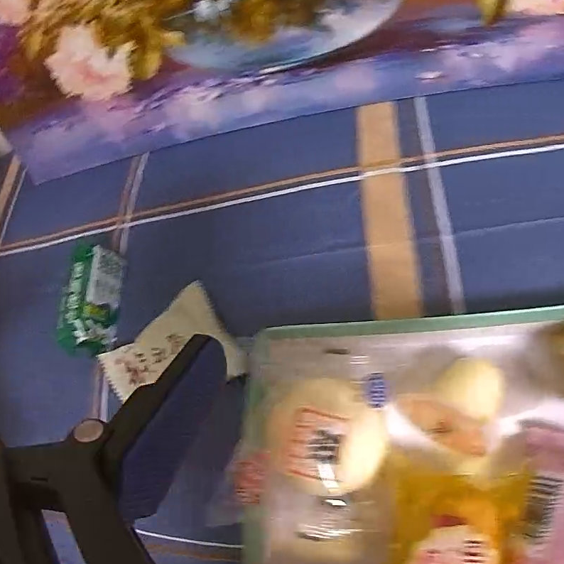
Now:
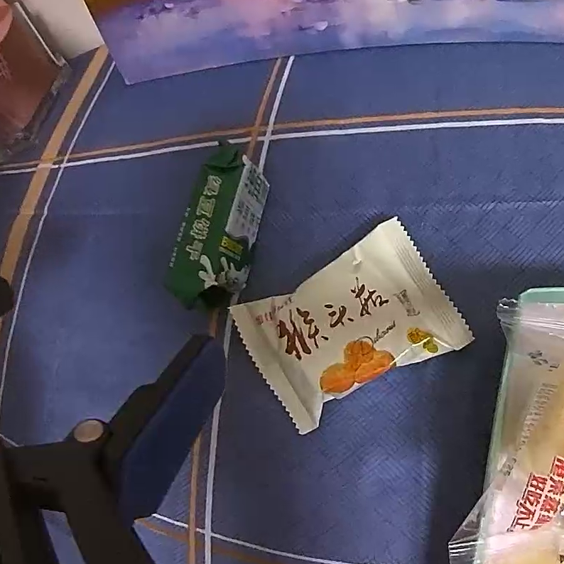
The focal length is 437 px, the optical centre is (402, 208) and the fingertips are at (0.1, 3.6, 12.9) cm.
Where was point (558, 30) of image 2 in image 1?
[342, 98]
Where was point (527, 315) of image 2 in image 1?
[263, 349]
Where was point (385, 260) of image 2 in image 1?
[189, 312]
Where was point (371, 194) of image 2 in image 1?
[190, 262]
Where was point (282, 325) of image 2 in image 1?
[128, 364]
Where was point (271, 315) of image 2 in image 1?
[123, 358]
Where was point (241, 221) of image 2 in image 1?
[100, 293]
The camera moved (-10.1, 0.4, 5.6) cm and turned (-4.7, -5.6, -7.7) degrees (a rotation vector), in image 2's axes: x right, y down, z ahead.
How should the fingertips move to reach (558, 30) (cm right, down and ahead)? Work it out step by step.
Same point in image 1: (342, 98)
Lens distortion: too large to triangulate
Depth by eye ≈ 24.9 cm
Right of the camera ≈ 9.9 cm
Down from the camera ≈ -11.3 cm
From the fingertips = (right, down, depth) - fingertips = (9.9, -11.3, 24.9) - (0.1, 3.6, 12.9) = (9.8, -14.9, 12.0) cm
Between the fingers? no
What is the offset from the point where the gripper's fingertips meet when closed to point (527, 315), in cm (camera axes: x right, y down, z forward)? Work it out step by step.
Same point in image 1: (263, 349)
Lens distortion: too large to triangulate
Depth by eye ≈ 15.1 cm
Right of the camera ≈ 4.5 cm
Down from the camera ≈ 3.9 cm
From the fingertips = (right, down, depth) - fingertips = (4.5, 3.9, 15.1) - (0.1, 3.6, 12.9) = (4.4, 0.3, 2.2) cm
Between the fingers? no
